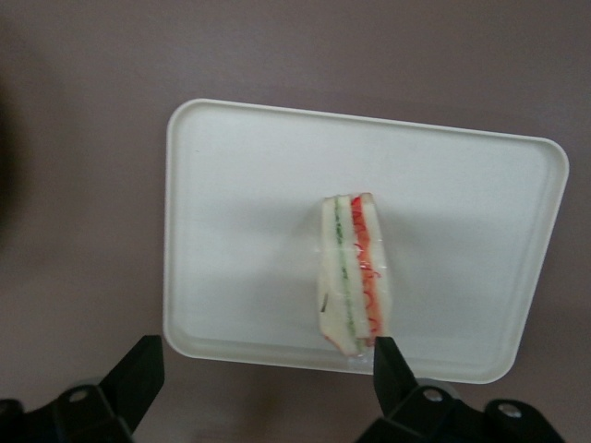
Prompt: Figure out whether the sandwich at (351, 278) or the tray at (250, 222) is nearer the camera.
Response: Looking at the tray at (250, 222) and the sandwich at (351, 278), what sits nearer the lens is the sandwich.

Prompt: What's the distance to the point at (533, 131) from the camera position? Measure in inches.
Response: The camera sees the point at (533, 131) at a depth of 13.3 inches.

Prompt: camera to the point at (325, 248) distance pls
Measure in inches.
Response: Along the camera's viewing axis, the point at (325, 248) is 12.6 inches out.

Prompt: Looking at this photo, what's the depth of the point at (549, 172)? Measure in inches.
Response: In camera coordinates, the point at (549, 172) has a depth of 13.6 inches.

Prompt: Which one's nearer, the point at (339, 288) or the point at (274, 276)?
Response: For the point at (339, 288) versus the point at (274, 276), closer to the camera is the point at (339, 288).

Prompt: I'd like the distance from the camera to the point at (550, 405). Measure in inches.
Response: The point at (550, 405) has a depth from the camera of 16.2 inches.

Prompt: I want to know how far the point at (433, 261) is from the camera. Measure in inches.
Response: In this image, the depth of the point at (433, 261) is roughly 14.5 inches.

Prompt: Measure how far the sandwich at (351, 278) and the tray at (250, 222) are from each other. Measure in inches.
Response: Between the sandwich at (351, 278) and the tray at (250, 222), the distance is 4.7 inches.

